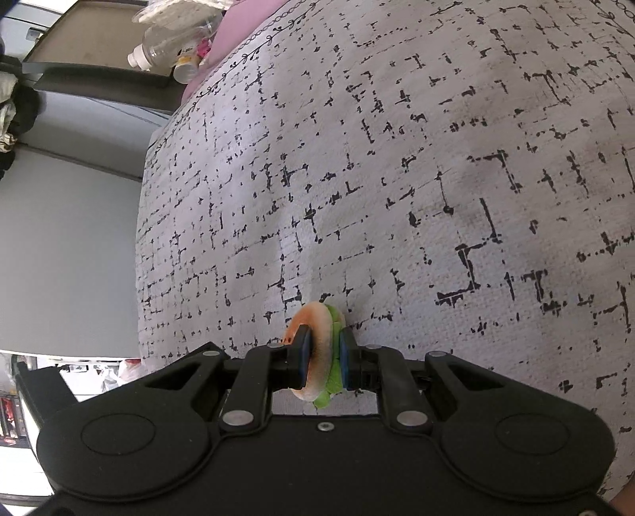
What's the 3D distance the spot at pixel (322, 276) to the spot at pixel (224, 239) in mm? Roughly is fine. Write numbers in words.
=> One hundred thirty-two millimetres.
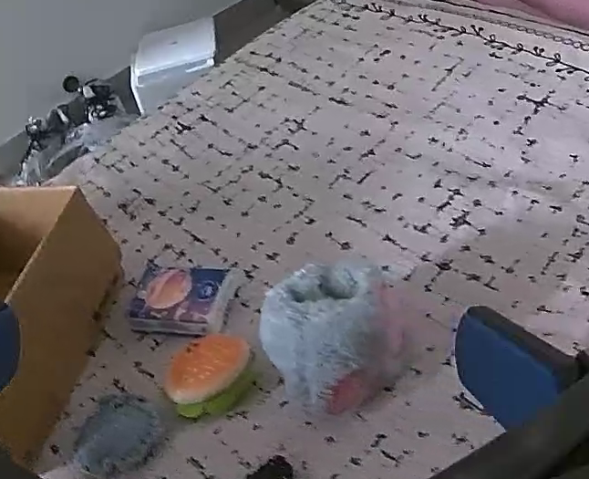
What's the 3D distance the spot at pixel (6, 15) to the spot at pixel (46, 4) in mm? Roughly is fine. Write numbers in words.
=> One hundred two millimetres.
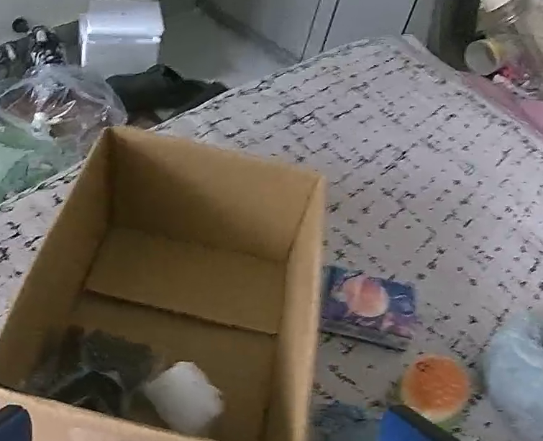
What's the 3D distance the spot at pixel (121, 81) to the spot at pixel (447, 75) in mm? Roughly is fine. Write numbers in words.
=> Seven hundred eighty millimetres.
